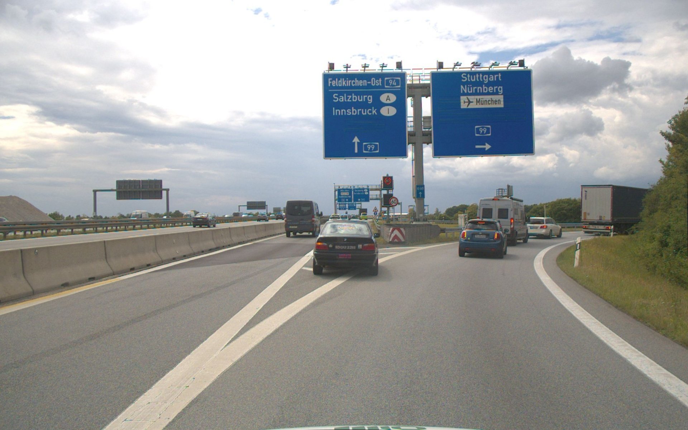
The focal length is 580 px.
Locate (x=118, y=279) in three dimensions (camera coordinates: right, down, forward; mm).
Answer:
(-5310, 1492, 13310)

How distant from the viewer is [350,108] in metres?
39.5

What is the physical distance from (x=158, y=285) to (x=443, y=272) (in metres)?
7.52

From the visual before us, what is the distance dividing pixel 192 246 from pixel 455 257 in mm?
9750

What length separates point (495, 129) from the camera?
39.5 meters

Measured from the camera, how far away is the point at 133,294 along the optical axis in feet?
35.8

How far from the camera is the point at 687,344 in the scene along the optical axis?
715 cm

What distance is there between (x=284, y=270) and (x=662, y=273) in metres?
11.0

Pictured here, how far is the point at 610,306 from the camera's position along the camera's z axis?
10075 millimetres

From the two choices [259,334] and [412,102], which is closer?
[259,334]

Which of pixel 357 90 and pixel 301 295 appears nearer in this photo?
pixel 301 295

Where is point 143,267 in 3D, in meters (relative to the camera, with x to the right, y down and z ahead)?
(-5.71, 1.48, 16.03)

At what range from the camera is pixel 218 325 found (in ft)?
26.2

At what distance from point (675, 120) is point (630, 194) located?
34030mm

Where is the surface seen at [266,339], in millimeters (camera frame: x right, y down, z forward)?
(-1013, 1482, 7049)

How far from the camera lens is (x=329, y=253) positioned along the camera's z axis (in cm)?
1390

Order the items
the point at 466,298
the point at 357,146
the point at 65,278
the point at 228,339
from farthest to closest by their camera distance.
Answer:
1. the point at 357,146
2. the point at 65,278
3. the point at 466,298
4. the point at 228,339

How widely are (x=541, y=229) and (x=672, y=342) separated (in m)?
34.9

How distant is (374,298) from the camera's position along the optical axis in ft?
34.7

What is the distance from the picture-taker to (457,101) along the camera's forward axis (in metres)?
39.6

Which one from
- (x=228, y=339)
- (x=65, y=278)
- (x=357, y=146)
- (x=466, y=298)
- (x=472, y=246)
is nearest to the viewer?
(x=228, y=339)

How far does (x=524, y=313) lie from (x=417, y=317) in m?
1.83

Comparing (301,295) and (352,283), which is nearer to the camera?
(301,295)
